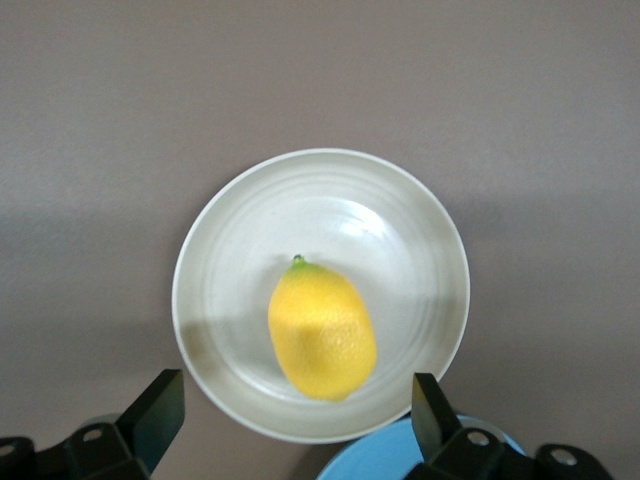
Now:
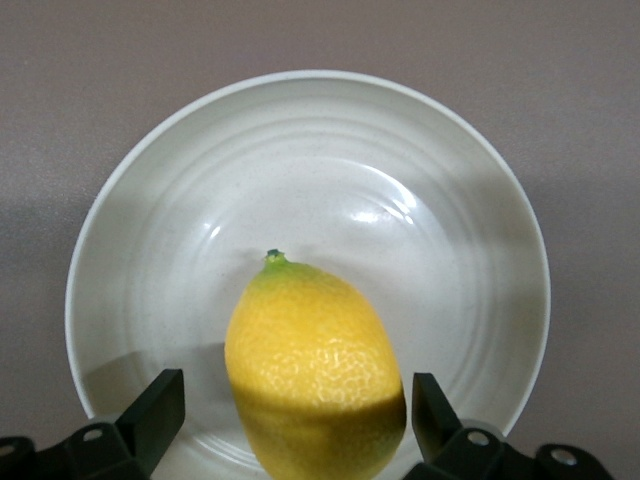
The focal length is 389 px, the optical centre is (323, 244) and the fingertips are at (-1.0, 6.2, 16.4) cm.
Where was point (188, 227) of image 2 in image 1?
[241, 239]
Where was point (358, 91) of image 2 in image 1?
[351, 159]
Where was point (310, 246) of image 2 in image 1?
[319, 253]
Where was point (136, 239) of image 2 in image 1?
[210, 247]
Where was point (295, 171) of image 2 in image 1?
[310, 205]
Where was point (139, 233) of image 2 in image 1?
[212, 243]
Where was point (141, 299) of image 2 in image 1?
[211, 284]
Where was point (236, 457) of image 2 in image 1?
[267, 388]
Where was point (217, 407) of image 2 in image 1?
[255, 354]
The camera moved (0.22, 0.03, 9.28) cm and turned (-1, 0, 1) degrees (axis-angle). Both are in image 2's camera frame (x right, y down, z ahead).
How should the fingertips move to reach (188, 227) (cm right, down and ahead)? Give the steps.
Same point in image 1: (241, 239)
Lens distortion: small
With the camera's turn undone = (241, 239) rotated by (1, 0, -1) degrees = (241, 234)
Disparity in x = 241 − 188 = 53 px
Pixels from centre = 241 − 323 = -82 px
Depth = (focal length × move right − pixels from centre × move ahead) ÷ disparity = (389 × 0.22 − (-82) × 9.28) ÷ 53 = (85.58 − (-760.96)) ÷ 53 = 846.54 ÷ 53 = 16.0 cm
Right of the camera = (x − centre x) × depth ÷ focal length = (188 − 323) × 16.0 ÷ 389 = -5.6 cm
Down from the camera = (y − centre y) × depth ÷ focal length = (227 − 244) × 16.0 ÷ 389 = -0.7 cm
Offset = (right, down, depth) − fingertips = (-5.6, -0.7, 16.0) − (-1.0, 6.2, 16.4) = (-4.6, -6.9, -0.4) cm
Would the fingertips close on that exact spot? no
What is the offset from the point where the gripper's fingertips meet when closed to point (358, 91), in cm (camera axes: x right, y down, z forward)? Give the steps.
Same point in image 1: (351, 159)
Lens distortion: small
With the camera's turn undone = (351, 159) rotated by (1, 0, -1) degrees = (350, 151)
Disparity in y = 151 − 91 = 60 px
Pixels from centre = 151 − 244 = -93 px
Depth = (focal length × move down − pixels from centre × move ahead) ÷ disparity = (389 × 0.03 − (-93) × 9.28) ÷ 60 = (11.67 − (-863.04)) ÷ 60 = 874.71 ÷ 60 = 14.6 cm
Right of the camera = (x − centre x) × depth ÷ focal length = (358 − 323) × 14.6 ÷ 389 = 1.3 cm
Down from the camera = (y − centre y) × depth ÷ focal length = (91 − 244) × 14.6 ÷ 389 = -5.7 cm
Offset = (right, down, depth) − fingertips = (1.3, -5.7, 14.6) − (-1.0, 6.2, 16.4) = (2.3, -11.9, -1.8) cm
Would the fingertips close on that exact spot? no
